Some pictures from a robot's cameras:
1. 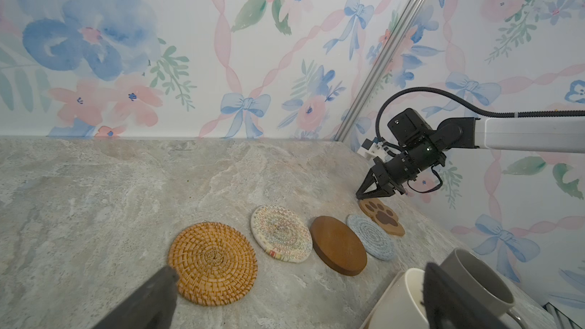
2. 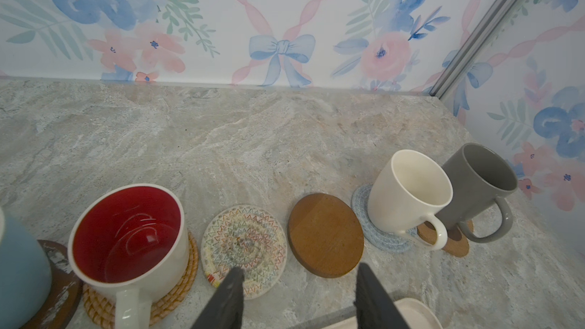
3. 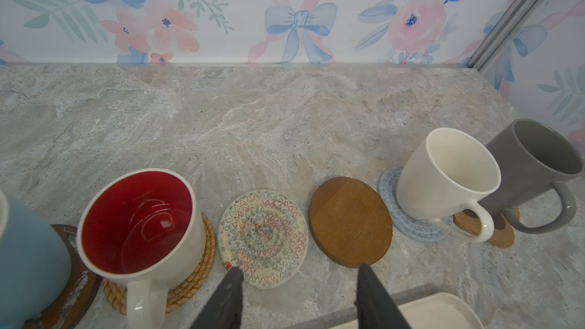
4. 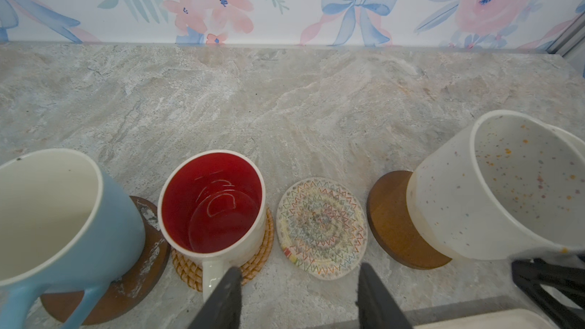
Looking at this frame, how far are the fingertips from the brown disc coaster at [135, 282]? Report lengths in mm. Straight-line range from the fingertips to the brown disc coaster at [135, 282]: 210 mm.
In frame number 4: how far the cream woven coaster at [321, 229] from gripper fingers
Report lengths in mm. The distance separating the cream woven coaster at [321, 229] from the fingertips is 184 mm.
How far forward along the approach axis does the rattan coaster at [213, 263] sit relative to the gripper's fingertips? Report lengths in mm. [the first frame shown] Along the tool axis, the rattan coaster at [213, 263] sits beyond the tool tip by 136 mm.
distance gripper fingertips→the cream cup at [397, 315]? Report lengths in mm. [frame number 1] From the end effector fingertips to the cream cup at [397, 315] it is 220 mm.
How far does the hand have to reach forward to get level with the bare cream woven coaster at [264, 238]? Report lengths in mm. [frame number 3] Along the tool axis, the bare cream woven coaster at [264, 238] sits beyond the tool tip by 143 mm.
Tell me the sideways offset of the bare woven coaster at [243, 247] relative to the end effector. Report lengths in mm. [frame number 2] Compared with the fingertips, the bare woven coaster at [243, 247] sits off to the side by 62 mm to the left.
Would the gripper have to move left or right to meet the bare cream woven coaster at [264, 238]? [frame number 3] Measured against the claw, the bare cream woven coaster at [264, 238] lies left.
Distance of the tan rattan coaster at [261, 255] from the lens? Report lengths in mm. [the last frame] Relative to the camera, the tan rattan coaster at [261, 255] sits at a depth of 253 mm.
